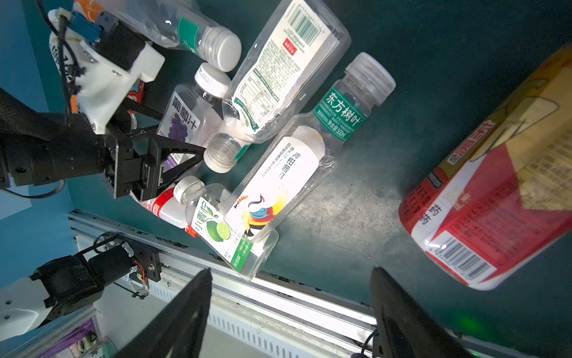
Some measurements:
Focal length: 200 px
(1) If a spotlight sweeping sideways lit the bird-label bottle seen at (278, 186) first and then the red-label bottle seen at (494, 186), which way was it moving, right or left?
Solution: right
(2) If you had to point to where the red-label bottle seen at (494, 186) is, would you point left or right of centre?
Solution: right
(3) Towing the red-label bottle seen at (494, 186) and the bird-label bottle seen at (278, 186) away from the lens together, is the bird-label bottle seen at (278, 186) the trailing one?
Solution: no
